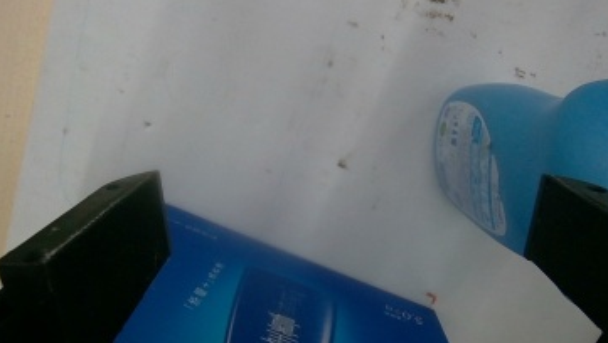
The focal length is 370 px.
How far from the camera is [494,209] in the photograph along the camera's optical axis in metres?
0.166

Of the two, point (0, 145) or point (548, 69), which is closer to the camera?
point (548, 69)

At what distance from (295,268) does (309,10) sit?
0.190m

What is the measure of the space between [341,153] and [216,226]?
11.5cm

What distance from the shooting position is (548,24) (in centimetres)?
25.2

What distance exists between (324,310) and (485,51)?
0.701 ft

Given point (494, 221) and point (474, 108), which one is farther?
point (474, 108)

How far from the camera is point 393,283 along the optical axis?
0.987ft

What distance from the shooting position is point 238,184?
29.3cm

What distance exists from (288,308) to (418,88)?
0.586 ft

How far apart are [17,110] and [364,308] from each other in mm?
314

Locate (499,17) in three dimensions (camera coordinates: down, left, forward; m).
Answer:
(-0.109, -0.138, 0.254)

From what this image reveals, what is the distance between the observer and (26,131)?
299mm

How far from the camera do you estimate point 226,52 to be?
0.892 feet

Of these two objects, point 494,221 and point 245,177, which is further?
point 245,177

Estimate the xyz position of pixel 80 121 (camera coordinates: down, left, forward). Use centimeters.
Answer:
(-3.9, 17.7, 29.1)

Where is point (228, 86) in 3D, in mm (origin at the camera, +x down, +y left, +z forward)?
(-64, 57, 277)

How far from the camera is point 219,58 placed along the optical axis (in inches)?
10.75

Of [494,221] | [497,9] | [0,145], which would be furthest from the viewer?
[0,145]

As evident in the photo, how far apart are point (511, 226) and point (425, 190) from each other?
131 millimetres

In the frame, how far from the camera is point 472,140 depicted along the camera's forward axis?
0.195 meters

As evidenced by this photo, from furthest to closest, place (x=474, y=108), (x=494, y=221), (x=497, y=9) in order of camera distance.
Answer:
1. (x=497, y=9)
2. (x=474, y=108)
3. (x=494, y=221)

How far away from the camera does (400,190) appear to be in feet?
0.933
